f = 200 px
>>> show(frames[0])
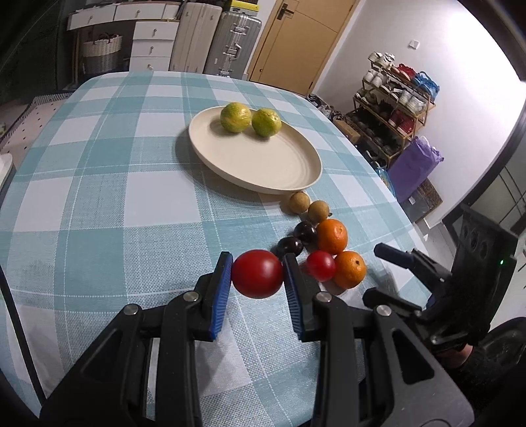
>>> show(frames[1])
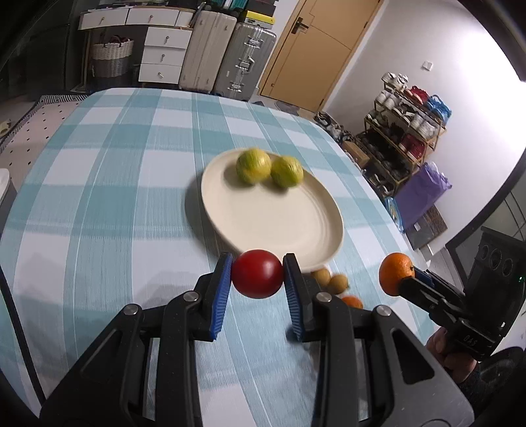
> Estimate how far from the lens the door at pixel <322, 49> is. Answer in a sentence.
The depth of the door at pixel <322, 49> is 66.9in.
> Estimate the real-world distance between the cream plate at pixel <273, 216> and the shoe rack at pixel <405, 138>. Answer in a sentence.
Going straight from the cream plate at pixel <273, 216> to the shoe rack at pixel <405, 138> covers 63.3in.
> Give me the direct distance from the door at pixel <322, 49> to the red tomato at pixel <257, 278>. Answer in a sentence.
The Euclidean distance from the door at pixel <322, 49> to the red tomato at pixel <257, 278> measures 99.1in.
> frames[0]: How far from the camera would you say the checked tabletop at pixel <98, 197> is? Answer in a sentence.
The estimated depth of the checked tabletop at pixel <98, 197> from the camera is 6.3in.
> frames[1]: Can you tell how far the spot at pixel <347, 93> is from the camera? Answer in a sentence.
The distance from the camera to the spot at pixel <347, 93> is 80.0in.
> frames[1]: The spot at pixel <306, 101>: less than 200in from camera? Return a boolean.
True
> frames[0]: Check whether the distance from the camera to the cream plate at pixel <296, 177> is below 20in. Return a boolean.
True
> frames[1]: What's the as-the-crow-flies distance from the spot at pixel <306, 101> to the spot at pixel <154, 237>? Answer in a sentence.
A straight line from the spot at pixel <306, 101> to the spot at pixel <154, 237> would be 101.4in long.
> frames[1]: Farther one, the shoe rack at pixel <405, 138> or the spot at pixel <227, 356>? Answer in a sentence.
Of the shoe rack at pixel <405, 138> and the spot at pixel <227, 356>, the camera is farther from the shoe rack at pixel <405, 138>.
